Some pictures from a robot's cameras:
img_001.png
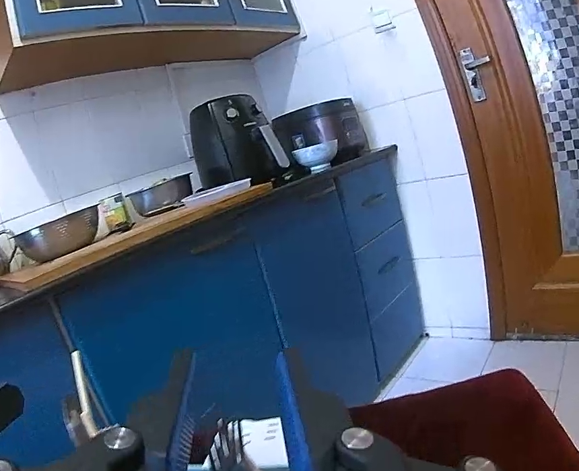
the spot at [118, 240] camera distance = 69.3 cm
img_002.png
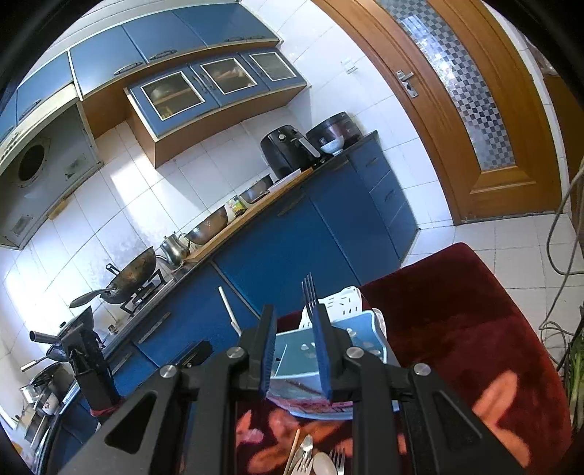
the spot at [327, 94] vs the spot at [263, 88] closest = The spot at [263, 88]
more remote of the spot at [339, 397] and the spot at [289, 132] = The spot at [289, 132]
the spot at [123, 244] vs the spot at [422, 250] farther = The spot at [422, 250]
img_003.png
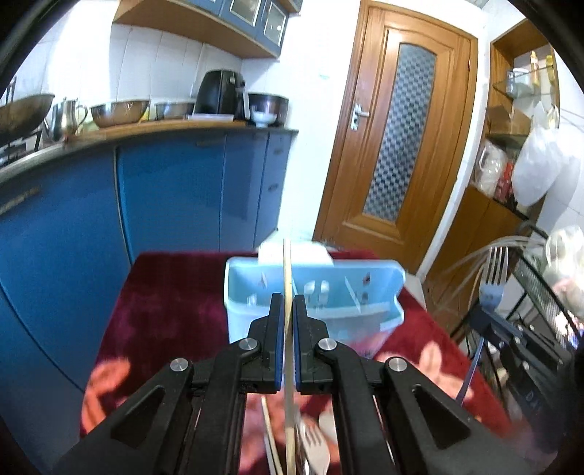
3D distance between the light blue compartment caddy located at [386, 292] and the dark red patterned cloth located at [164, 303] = 32.4 cm
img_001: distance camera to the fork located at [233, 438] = 20.3 cm
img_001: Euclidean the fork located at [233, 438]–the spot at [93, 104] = 125.9 cm
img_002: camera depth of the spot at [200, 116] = 85.7 cm
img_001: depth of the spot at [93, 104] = 117.5 cm
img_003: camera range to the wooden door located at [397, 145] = 123.9 cm
